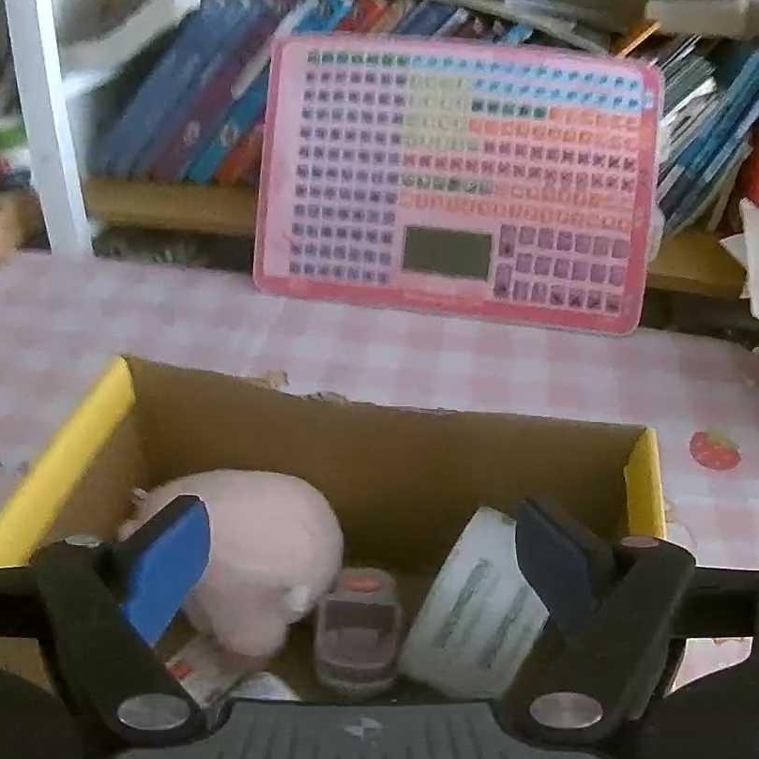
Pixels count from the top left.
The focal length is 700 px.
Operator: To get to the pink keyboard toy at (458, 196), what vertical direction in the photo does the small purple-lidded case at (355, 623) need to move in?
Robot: up
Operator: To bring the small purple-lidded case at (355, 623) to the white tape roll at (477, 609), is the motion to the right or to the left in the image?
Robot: right
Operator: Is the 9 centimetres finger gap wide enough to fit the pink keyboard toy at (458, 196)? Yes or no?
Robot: no
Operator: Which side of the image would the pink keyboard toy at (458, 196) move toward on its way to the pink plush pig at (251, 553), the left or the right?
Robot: left
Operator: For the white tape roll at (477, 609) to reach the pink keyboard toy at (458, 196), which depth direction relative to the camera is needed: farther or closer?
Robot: farther
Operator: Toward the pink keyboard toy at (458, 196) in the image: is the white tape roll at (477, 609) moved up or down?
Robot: up
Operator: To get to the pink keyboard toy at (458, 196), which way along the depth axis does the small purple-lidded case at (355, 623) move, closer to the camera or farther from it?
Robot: farther
